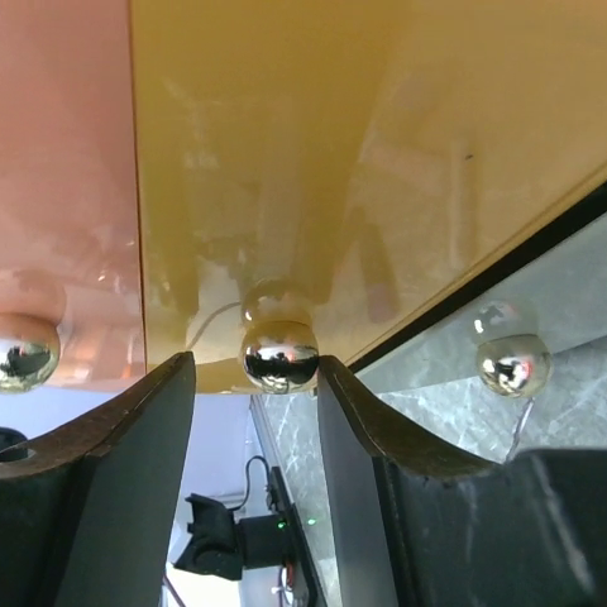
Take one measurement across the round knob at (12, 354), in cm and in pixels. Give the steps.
Physical span ≈ 2.2 cm
Opposite edges: (12, 314), (12, 392)
Span in pixels = 392 - 314 = 78 px
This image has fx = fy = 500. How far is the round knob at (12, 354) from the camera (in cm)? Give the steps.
Distance from the camera = focal length · physical span / span in pixels = 500 · 2.2 / 78 = 14.1 cm
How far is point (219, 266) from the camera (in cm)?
12.4
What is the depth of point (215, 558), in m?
0.598
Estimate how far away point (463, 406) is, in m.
0.288
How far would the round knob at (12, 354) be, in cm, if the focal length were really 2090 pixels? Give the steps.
Distance from the camera = focal length · physical span / span in pixels = 2090 · 2.2 / 78 = 58.9 cm
